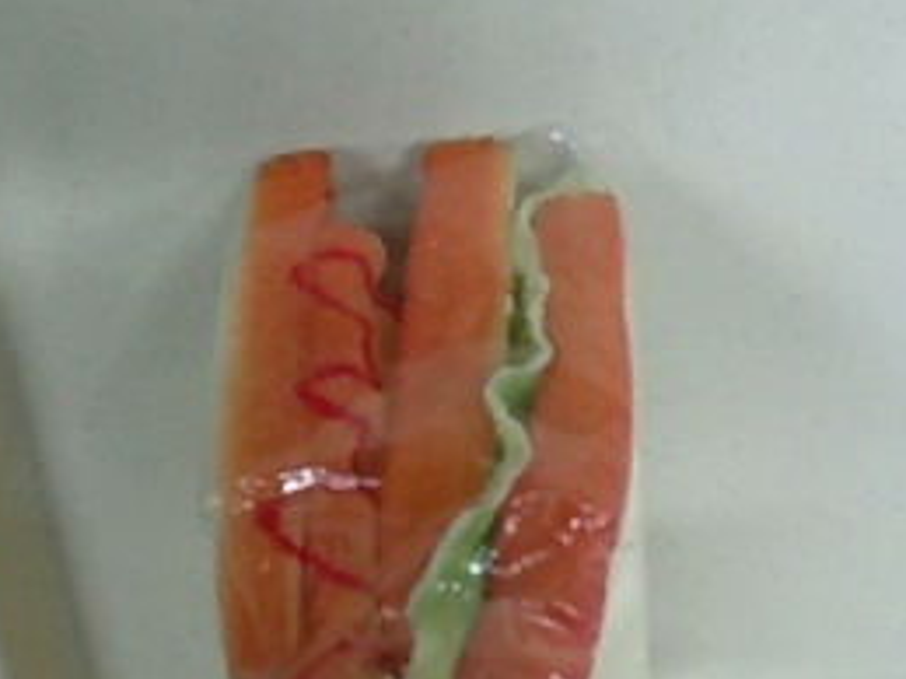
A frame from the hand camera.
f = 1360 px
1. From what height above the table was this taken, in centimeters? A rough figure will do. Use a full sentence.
The camera is 19 cm above the table.
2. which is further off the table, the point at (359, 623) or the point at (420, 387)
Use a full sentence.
The one that's higher is the point at (359, 623).
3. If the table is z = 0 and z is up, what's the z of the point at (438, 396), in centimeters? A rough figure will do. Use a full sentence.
Measured up from the table, the point at (438, 396) is at 5 cm.
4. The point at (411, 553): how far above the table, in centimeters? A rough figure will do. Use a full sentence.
Measured up from the table, the point at (411, 553) is at 7 cm.
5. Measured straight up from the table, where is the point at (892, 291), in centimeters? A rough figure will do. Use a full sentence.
Relative to the table, the height of the point at (892, 291) is 0 cm.
